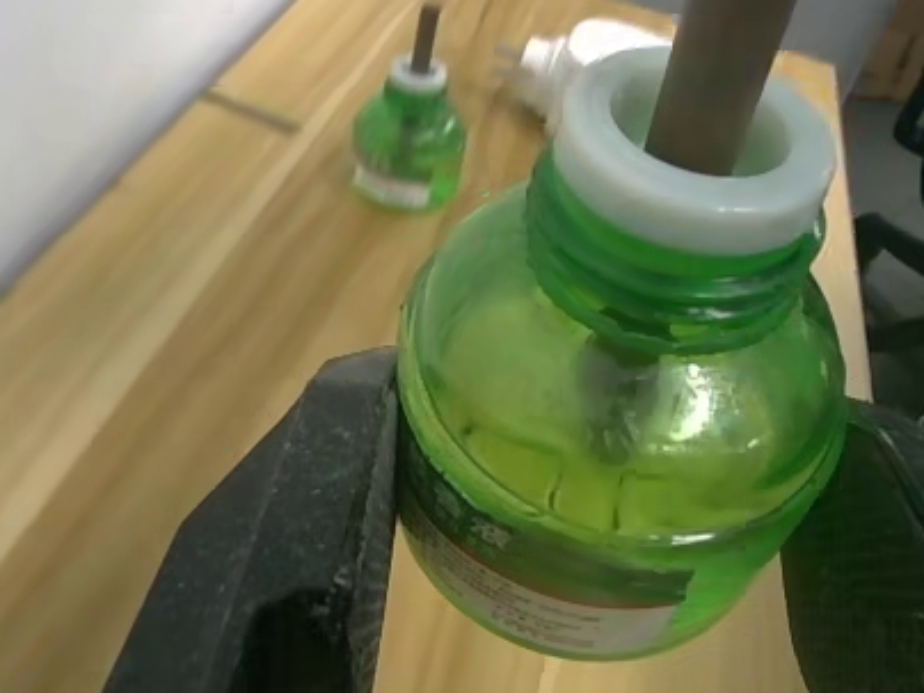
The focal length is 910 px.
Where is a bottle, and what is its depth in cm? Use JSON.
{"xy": [625, 371], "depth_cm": 7.4}
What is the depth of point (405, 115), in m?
0.338
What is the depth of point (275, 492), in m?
0.069
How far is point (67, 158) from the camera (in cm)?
33.8
